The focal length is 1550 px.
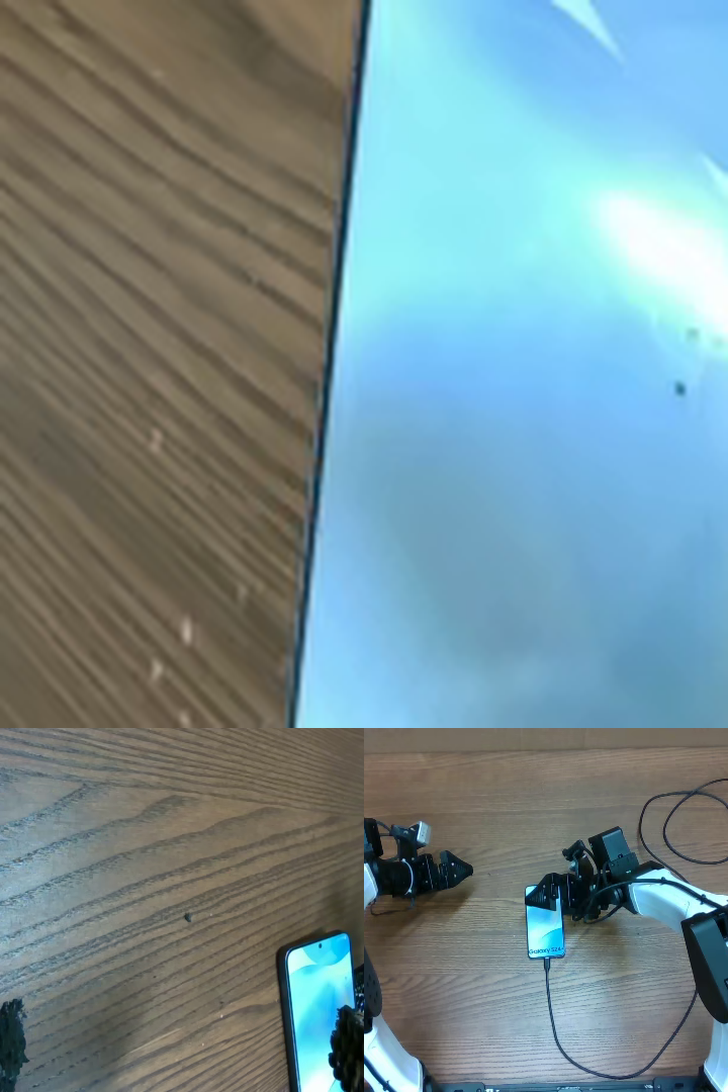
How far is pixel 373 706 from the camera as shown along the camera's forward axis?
13.7 centimetres

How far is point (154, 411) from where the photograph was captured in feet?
0.59

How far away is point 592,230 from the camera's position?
107 millimetres

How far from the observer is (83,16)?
0.570ft

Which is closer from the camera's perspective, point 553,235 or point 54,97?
point 553,235

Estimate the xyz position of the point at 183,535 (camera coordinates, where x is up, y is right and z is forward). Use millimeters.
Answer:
(-19, -21, 183)

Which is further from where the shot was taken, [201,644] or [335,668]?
[201,644]

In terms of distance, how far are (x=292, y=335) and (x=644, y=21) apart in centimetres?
6.6

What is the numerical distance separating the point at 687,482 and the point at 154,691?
0.11m

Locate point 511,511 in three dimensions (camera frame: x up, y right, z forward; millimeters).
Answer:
(-11, 11, 119)

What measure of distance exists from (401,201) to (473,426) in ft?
0.06

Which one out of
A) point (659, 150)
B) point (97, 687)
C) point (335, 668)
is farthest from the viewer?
point (97, 687)

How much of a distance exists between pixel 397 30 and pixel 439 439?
0.106 feet

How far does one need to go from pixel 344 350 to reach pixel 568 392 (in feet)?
0.08

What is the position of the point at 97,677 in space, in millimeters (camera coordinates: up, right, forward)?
(-40, -35, 206)

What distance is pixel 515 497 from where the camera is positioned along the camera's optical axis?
0.389 feet

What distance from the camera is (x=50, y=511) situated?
0.21 metres

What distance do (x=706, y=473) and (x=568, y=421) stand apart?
0.01 meters

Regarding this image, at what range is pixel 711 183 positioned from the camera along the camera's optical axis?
0.10m

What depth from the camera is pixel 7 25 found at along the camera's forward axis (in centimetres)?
18.6

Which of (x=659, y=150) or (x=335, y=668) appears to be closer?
(x=659, y=150)

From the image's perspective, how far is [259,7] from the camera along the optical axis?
149 millimetres

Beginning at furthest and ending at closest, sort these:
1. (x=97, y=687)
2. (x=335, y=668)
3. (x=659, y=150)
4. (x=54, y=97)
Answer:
(x=97, y=687), (x=54, y=97), (x=335, y=668), (x=659, y=150)
